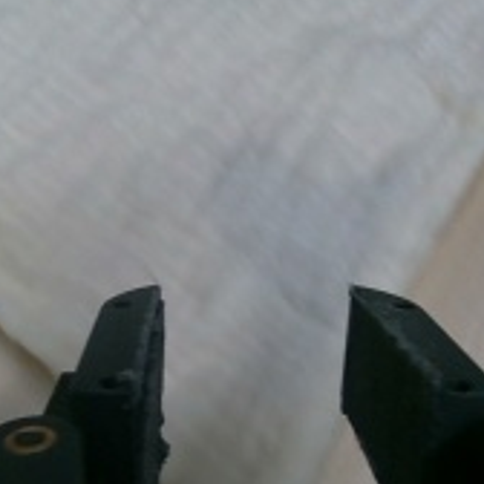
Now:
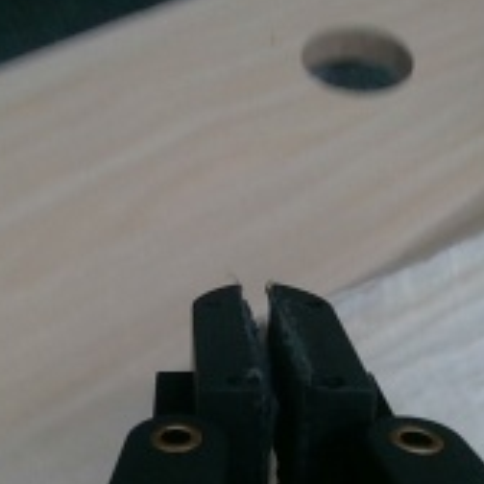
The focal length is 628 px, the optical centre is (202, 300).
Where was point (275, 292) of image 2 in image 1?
on the gripper
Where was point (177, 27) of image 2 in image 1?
out of view
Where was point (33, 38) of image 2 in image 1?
out of view
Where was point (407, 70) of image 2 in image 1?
out of view
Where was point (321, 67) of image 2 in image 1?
out of view
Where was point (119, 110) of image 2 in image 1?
out of view
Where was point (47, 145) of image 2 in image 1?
out of view
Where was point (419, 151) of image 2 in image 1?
out of view
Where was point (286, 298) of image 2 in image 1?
on the gripper
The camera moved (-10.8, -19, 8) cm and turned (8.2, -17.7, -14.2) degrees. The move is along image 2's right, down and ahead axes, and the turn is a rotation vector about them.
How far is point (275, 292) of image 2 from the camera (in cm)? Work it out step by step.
In image 1: it moves with the camera, so can't triangulate
Depth ≈ 10.6 cm
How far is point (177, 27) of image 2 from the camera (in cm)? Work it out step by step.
In image 1: out of view, so can't triangulate
Depth ≈ 29.9 cm
